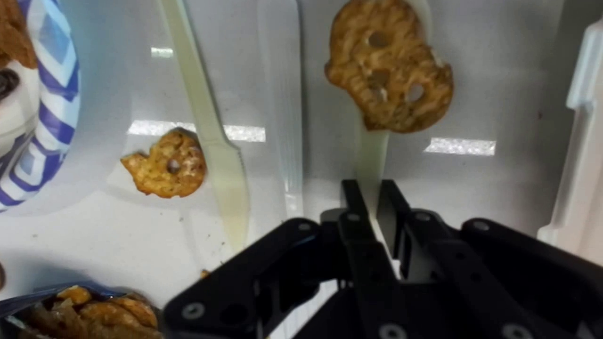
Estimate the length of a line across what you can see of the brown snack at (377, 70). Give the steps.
True size ~ 3.4 cm
Edges: (347, 91), (423, 41)
Size in pixels = sqrt((423 - 347)**2 + (91 - 41)**2) = 91 px
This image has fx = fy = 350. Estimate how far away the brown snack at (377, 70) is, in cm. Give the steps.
Distance from the camera = focal length * true size / size in pixels = 350 * 3.4 / 91 = 13.1 cm
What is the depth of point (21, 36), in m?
0.147
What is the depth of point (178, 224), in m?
0.189
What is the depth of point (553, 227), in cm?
15.4
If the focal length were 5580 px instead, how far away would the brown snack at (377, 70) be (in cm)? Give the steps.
Distance from the camera = focal length * true size / size in pixels = 5580 * 3.4 / 91 = 208.5 cm
